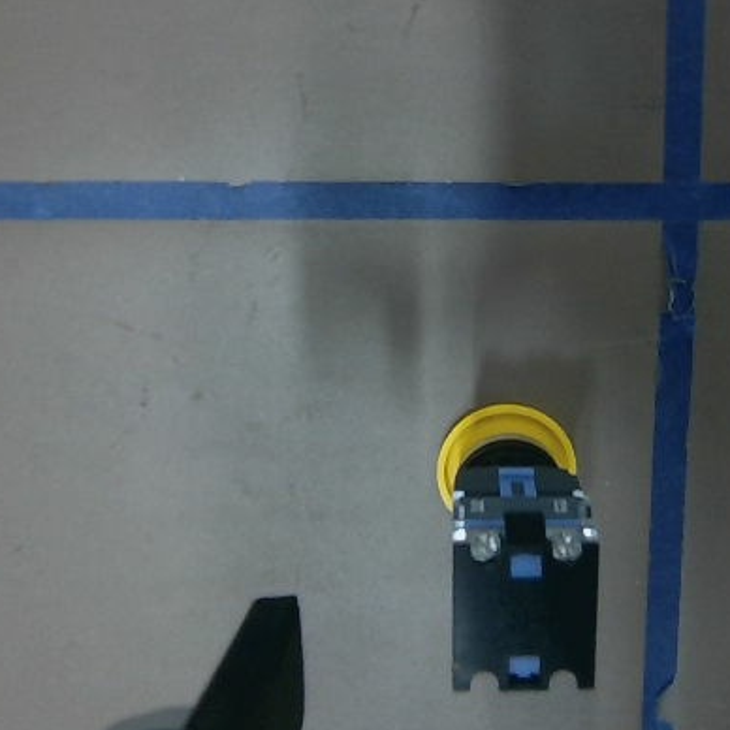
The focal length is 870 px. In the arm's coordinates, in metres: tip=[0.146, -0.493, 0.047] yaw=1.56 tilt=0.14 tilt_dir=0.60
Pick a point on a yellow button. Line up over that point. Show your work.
Yellow button: pixel (525, 569)
Going straight down, the gripper lands at: (558, 611)
Error right in the picture ≈ -0.006 m
Error up in the picture ≈ 0.009 m
Picture right, in the arm's axes = (cos(yaw), sin(yaw)) = (cos(1.56), sin(1.56)) = (0.011, 1.000)
Picture up, in the arm's axes = (-sin(yaw), cos(yaw)) = (-1.000, 0.011)
Move = error right · picture right + error up · picture up = -0.006 · (0.011, 1.000) + 0.009 · (-1.000, 0.011) = (-0.009, -0.006) m
Goal = tip + move = (0.146, -0.493) + (-0.009, -0.006) = (0.137, -0.499) m
Length of the move = √((-0.009)² + (-0.006)²) = 0.011 m
Already lined up (within 0.02 m)? 0.011 < 0.02, so yes
